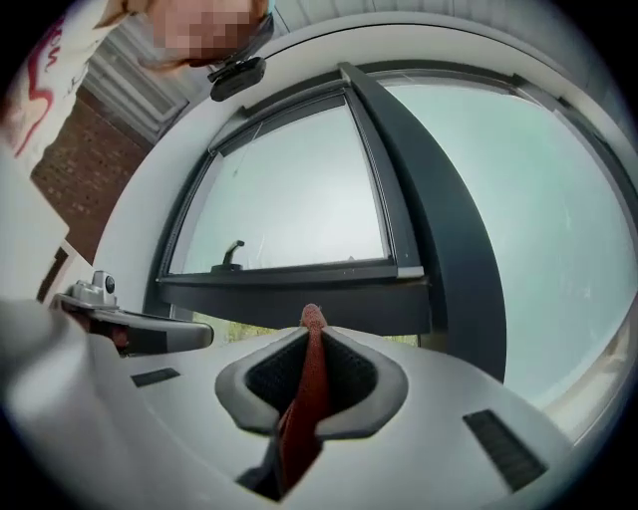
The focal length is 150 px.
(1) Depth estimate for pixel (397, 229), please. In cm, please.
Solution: 20.5 centimeters.
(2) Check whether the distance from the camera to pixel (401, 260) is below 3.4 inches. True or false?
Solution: False.
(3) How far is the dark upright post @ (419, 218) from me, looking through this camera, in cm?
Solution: 18.1 centimeters.
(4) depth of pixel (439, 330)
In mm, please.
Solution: 137 millimeters.
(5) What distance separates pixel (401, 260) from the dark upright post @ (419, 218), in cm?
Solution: 6.4 centimeters.
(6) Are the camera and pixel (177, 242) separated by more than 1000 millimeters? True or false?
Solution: False.
